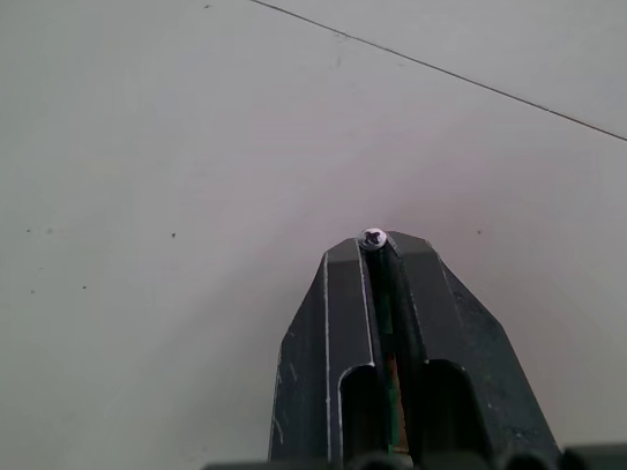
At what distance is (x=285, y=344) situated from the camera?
6.7 cm

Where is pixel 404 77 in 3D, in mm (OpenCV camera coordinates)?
(31, -54, 155)

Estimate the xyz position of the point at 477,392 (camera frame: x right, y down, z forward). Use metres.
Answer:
(0.021, 0.020, 0.056)

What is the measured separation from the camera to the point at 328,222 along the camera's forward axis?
0.122 m

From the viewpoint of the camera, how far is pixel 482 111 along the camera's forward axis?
14.0 cm

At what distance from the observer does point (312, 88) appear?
0.516ft

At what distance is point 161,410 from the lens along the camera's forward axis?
0.097 meters

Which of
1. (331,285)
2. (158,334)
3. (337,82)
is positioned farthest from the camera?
(337,82)

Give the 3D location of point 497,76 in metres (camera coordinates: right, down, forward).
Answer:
(0.062, -0.053, 0.150)

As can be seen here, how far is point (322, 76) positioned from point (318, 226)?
6.7cm

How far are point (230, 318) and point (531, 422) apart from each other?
72mm

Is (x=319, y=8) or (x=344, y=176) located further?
(x=319, y=8)

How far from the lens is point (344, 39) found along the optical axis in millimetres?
174

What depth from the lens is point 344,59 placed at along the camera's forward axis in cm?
16.6

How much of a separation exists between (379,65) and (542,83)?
0.055m

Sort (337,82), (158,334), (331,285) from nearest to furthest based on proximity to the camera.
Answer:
1. (331,285)
2. (158,334)
3. (337,82)

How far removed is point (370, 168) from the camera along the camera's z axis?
131 millimetres

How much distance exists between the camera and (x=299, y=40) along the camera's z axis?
177 mm

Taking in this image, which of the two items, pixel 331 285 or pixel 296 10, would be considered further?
pixel 296 10

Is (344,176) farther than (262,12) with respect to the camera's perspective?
No

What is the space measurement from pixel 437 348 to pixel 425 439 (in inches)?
0.51
